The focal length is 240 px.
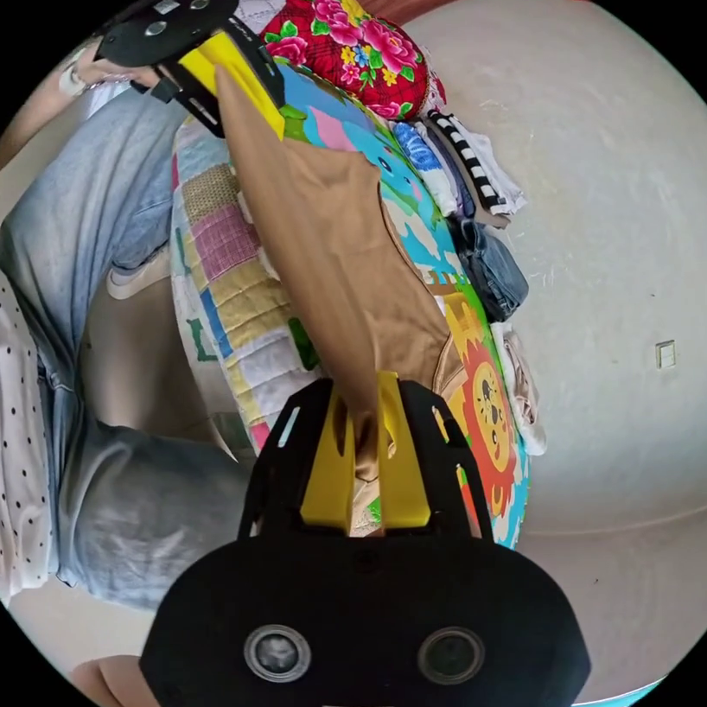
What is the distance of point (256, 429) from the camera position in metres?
0.288

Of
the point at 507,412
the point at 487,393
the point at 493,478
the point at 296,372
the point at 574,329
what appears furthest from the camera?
the point at 574,329

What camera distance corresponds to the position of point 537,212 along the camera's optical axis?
92.2cm

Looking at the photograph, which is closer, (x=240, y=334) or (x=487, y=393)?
(x=240, y=334)

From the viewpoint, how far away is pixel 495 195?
757mm

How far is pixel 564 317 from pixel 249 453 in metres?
1.514

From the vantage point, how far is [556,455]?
114.5 cm

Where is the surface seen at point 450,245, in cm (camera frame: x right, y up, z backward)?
(36.1, 41.8, -83.0)

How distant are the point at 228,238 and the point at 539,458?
1.902 m

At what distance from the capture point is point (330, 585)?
0.036 meters

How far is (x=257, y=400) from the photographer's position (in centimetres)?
28.5

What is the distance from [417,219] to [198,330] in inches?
26.78

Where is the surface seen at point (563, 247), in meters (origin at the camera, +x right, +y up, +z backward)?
(1.056, 0.572, -0.888)

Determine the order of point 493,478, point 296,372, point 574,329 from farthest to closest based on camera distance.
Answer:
point 574,329, point 493,478, point 296,372

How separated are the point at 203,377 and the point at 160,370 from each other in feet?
1.275

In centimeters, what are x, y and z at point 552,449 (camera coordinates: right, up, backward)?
(129.4, -59.9, -115.8)

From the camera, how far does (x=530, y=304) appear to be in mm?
1093

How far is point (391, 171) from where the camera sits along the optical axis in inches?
25.36

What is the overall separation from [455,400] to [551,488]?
1.648 meters

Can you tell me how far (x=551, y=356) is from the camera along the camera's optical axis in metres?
1.075

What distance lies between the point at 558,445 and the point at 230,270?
5.976 ft

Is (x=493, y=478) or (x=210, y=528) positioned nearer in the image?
(x=210, y=528)

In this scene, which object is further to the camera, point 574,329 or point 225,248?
point 574,329
